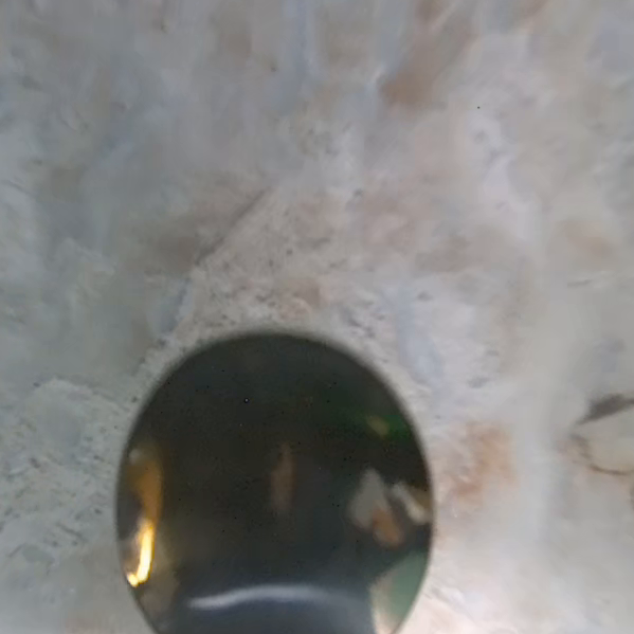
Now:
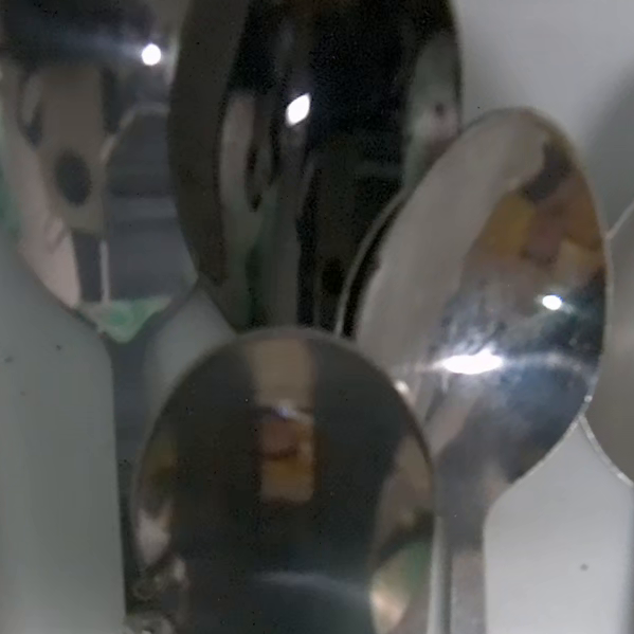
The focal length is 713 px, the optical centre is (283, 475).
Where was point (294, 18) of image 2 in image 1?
moved
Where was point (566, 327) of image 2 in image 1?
moved
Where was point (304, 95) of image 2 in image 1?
moved
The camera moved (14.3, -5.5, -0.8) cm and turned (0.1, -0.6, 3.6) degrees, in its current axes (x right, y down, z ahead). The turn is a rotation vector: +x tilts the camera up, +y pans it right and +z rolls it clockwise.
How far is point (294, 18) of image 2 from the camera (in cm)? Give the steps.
In image 1: it moved, so can't triangulate
Estimated depth ≈ 9.0 cm
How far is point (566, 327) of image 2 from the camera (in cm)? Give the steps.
In image 1: it moved, so can't triangulate
Estimated depth ≈ 10.2 cm
